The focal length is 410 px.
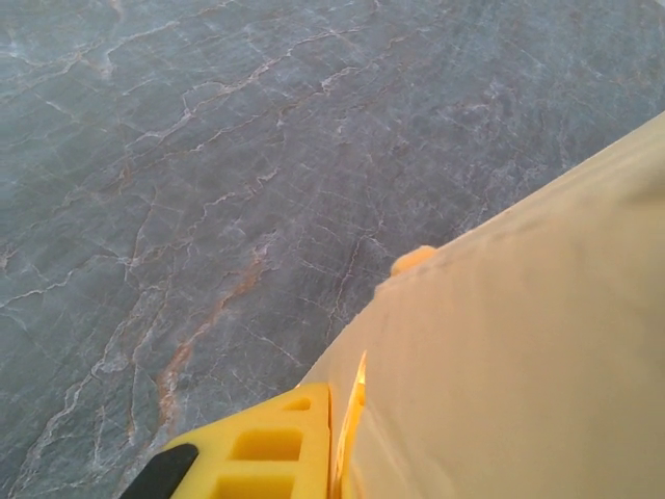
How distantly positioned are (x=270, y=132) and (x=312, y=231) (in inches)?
2.89

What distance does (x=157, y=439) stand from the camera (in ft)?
0.522

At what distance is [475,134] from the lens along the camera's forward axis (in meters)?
0.290

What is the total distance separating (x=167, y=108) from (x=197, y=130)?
2.4cm

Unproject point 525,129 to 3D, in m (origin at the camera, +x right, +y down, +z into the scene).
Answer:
(0.149, -0.091, 0.306)

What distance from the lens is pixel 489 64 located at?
1.112 ft

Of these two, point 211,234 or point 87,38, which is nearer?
point 211,234

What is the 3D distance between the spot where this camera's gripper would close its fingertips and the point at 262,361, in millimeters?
95

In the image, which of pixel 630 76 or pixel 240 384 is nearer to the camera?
pixel 240 384

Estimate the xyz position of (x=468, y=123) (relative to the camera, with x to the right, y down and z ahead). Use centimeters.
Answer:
(10.2, -9.2, 29.5)

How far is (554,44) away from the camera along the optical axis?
38.0cm

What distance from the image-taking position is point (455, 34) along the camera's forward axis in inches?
13.82

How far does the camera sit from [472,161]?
0.905ft

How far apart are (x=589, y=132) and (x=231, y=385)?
32.6 centimetres

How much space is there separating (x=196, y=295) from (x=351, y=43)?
9.17 inches

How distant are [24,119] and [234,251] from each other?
0.137m

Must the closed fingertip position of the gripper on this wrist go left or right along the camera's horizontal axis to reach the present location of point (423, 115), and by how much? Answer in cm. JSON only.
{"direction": "right", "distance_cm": 6.7}

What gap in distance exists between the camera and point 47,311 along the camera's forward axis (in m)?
0.173

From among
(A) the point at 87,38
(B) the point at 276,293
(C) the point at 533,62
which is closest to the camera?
(B) the point at 276,293

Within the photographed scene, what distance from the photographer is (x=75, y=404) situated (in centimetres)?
15.9

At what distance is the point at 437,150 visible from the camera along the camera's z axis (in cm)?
27.4

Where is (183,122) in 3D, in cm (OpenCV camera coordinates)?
(-8.5, -7.6, 24.0)

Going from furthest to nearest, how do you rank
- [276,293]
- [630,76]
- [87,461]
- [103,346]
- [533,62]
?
[630,76], [533,62], [276,293], [103,346], [87,461]

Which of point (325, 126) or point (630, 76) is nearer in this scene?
point (325, 126)

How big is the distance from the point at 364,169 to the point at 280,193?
0.057 metres

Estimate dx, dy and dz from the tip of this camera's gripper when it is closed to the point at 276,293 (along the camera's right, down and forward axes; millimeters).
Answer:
(-26, -14, 106)

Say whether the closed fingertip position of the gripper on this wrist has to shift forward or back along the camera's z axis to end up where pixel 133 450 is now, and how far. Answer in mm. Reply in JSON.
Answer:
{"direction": "forward", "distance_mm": 62}
